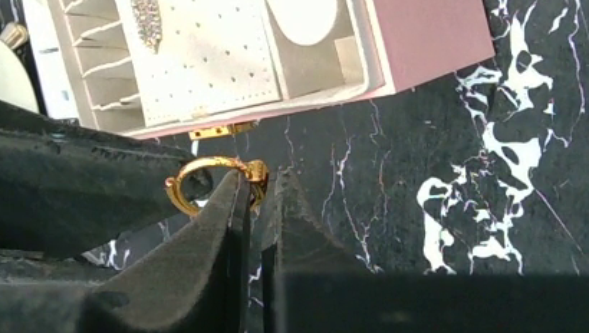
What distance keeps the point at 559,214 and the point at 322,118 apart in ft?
0.45

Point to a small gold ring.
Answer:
(206,180)

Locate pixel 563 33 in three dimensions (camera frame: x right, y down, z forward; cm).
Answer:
(10.8, -5.3, 24.5)

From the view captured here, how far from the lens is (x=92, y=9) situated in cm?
35.4

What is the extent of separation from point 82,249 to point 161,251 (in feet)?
0.33

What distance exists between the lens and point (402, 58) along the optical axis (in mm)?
219

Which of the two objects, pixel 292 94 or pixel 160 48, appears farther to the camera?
pixel 160 48

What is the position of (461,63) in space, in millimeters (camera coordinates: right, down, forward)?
(67, -41, 247)

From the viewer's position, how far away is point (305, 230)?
0.345 ft

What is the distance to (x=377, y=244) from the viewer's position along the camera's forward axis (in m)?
0.35

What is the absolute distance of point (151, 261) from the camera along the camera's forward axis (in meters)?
0.09

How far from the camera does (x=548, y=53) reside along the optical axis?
252 mm

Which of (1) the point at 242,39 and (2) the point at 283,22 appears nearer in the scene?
(2) the point at 283,22

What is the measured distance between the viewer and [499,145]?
281 mm

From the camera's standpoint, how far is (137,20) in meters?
0.31

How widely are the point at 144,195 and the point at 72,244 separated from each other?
1.36 inches

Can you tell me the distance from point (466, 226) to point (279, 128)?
0.422 ft

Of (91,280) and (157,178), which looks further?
(157,178)
